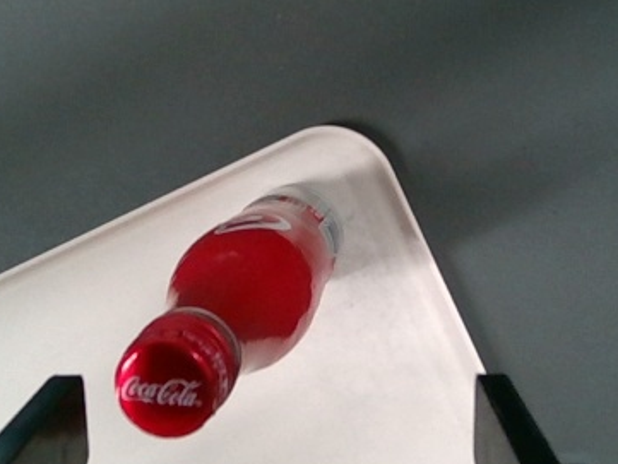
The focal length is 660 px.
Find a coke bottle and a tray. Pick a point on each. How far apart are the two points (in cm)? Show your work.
Coke bottle: pixel (247, 285), depth ≈ 21.7 cm
Tray: pixel (334, 461), depth ≈ 34.1 cm
Gap in the image plane ≈ 12.0 cm
Depth gap = 34.1 - 21.7 = 12.4 cm
Total distance = sqrt(gap in the image plane^2 + depth gap^2) = sqrt(12.0^2 + 12.4^2) = 17.3 cm
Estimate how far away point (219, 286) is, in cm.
21.3
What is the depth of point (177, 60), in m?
0.337
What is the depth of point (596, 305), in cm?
32.2
